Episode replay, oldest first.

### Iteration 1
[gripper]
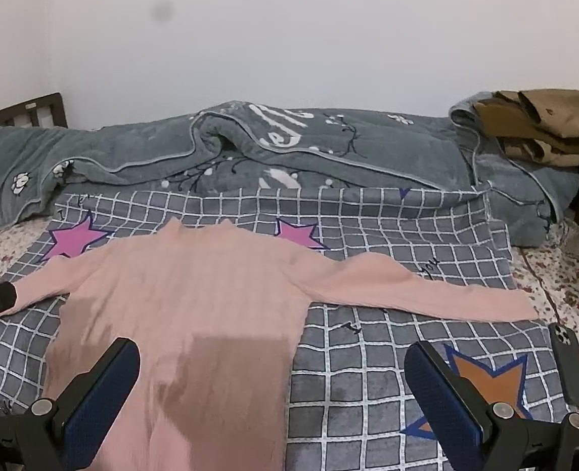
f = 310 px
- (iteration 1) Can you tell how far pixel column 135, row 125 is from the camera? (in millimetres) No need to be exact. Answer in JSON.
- {"estimate_mm": 837}

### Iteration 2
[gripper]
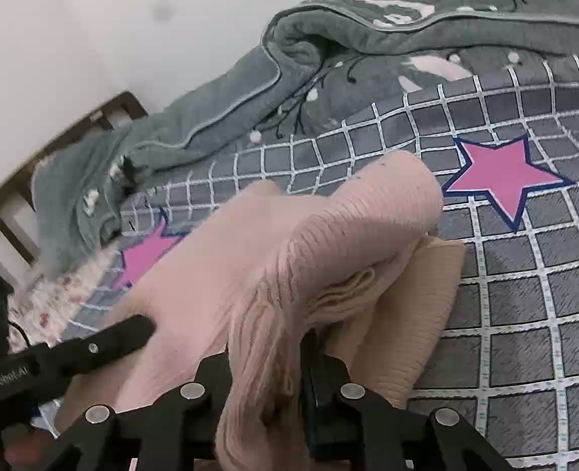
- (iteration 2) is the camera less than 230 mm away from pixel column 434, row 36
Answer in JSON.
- {"estimate": false}
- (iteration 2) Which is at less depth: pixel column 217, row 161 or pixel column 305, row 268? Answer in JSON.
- {"estimate": "pixel column 305, row 268"}
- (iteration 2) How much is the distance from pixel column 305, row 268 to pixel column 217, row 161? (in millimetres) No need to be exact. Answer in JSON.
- {"estimate_mm": 379}
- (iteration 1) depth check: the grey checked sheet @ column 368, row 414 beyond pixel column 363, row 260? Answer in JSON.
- {"estimate": false}
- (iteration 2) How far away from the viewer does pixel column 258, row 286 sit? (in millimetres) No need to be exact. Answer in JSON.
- {"estimate_mm": 108}
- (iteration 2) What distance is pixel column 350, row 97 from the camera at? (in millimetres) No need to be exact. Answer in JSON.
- {"estimate_mm": 353}
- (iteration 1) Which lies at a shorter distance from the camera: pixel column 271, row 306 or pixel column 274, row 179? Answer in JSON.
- {"estimate": "pixel column 271, row 306"}
